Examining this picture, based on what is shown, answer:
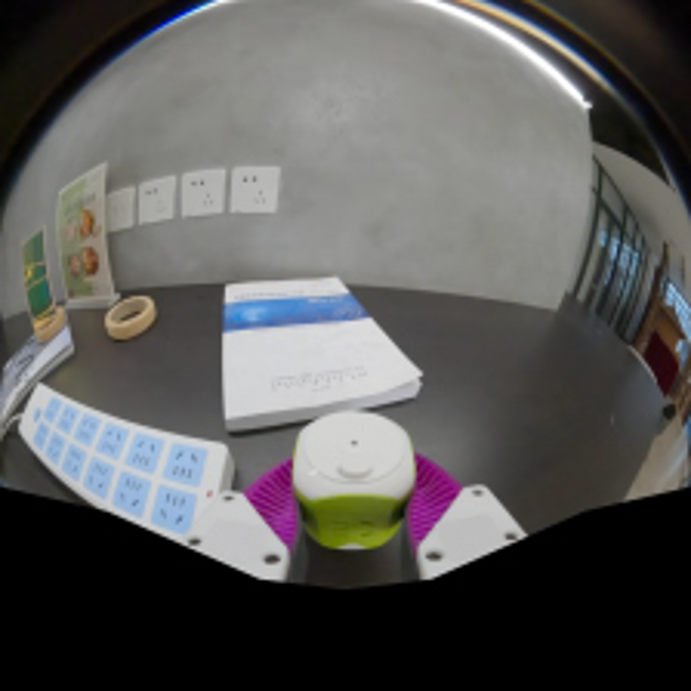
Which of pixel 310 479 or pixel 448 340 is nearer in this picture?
pixel 310 479

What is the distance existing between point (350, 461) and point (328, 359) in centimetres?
22.8

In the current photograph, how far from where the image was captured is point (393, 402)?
300 millimetres

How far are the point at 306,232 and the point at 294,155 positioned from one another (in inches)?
6.13

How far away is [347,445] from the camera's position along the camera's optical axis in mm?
106

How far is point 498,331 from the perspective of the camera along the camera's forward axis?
48.4cm

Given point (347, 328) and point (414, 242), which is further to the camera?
point (414, 242)

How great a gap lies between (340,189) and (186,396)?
42.4cm

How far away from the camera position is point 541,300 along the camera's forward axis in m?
0.672

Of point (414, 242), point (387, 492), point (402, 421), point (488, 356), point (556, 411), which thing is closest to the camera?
point (387, 492)

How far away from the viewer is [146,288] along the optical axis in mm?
461

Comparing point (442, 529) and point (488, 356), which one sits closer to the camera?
point (442, 529)

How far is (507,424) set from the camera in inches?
11.13

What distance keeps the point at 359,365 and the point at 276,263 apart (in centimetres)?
30.5

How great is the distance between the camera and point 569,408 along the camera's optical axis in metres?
0.310

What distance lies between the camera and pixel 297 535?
0.076 meters

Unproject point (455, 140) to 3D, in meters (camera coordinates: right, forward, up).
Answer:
(0.225, 0.398, 0.421)

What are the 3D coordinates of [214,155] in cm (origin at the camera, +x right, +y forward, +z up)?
(-23.9, 35.2, 34.3)

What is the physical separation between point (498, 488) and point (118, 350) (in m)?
0.523

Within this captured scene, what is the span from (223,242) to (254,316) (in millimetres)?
202

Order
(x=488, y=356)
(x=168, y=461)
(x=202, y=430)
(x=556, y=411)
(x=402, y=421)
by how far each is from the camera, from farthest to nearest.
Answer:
(x=488, y=356) → (x=556, y=411) → (x=402, y=421) → (x=202, y=430) → (x=168, y=461)

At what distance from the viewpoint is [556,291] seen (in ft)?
2.183

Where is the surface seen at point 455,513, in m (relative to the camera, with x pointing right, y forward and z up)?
(0.040, 0.079, -0.062)
